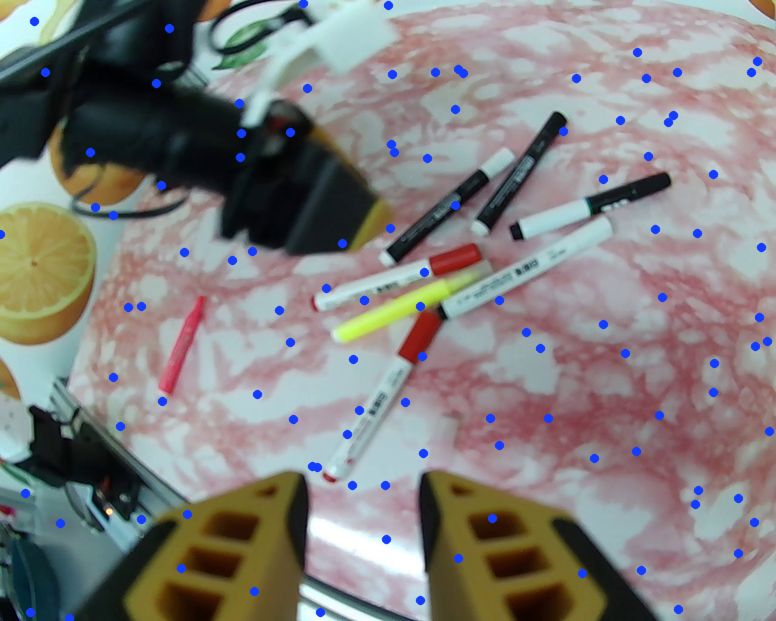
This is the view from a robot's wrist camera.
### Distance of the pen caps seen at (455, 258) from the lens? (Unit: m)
0.294 metres.

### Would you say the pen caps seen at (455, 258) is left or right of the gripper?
Right.

